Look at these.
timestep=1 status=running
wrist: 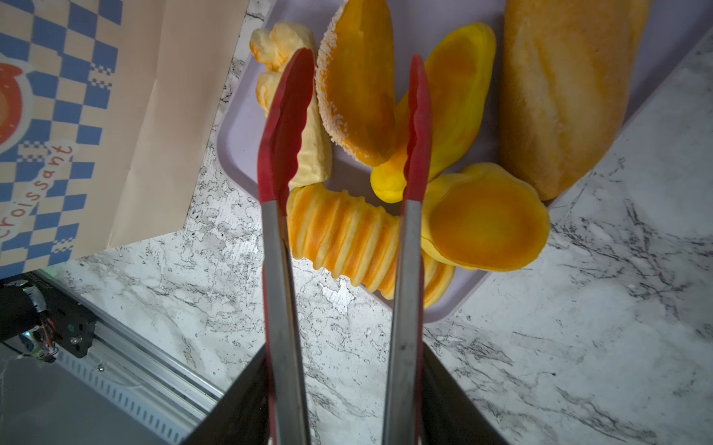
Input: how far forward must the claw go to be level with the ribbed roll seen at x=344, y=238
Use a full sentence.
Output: Along the gripper's pointing direction, the ribbed roll seen at x=344, y=238 lies ahead of the fingertips by 0.101 meters.
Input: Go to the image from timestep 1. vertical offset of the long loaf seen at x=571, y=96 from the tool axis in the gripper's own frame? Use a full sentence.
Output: In the end effector's frame, the long loaf seen at x=571, y=96's up/down displacement from the approach line is 0.079 meters up.
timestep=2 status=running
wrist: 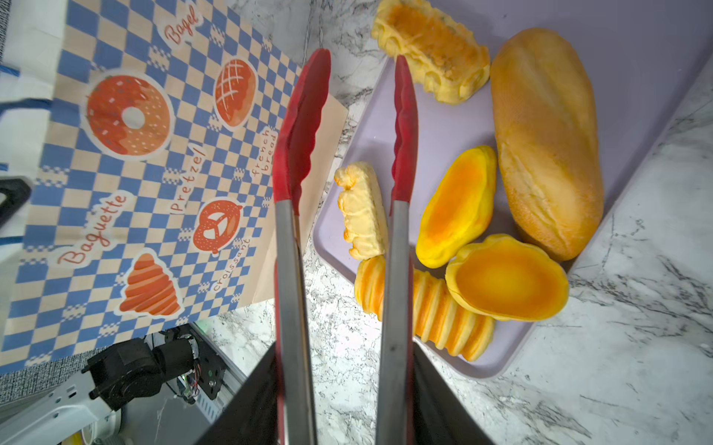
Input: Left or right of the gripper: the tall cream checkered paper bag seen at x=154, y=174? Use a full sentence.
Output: To center on the tall cream checkered paper bag seen at x=154, y=174, the arm must translate left.
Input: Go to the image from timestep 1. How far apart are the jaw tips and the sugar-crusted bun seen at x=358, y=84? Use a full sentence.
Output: The straight-line distance between the gripper tips and the sugar-crusted bun seen at x=358, y=84 is 0.136 meters.
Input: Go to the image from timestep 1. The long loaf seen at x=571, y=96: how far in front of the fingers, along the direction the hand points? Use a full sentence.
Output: The fingertips would come level with the long loaf seen at x=571, y=96 after a forward move of 0.095 meters.
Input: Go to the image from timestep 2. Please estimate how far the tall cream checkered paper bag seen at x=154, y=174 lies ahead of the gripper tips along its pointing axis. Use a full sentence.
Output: The fingertips would come level with the tall cream checkered paper bag seen at x=154, y=174 after a forward move of 0.119 meters.
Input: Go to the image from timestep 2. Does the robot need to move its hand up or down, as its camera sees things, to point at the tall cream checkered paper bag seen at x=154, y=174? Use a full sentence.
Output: In the wrist camera image, pointing straight at the tall cream checkered paper bag seen at x=154, y=174 requires the gripper to move up.
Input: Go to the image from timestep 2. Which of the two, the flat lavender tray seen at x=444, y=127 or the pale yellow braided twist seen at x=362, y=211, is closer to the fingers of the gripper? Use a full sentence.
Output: Of the flat lavender tray seen at x=444, y=127 and the pale yellow braided twist seen at x=362, y=211, the one with less distance to the fingertips is the pale yellow braided twist.
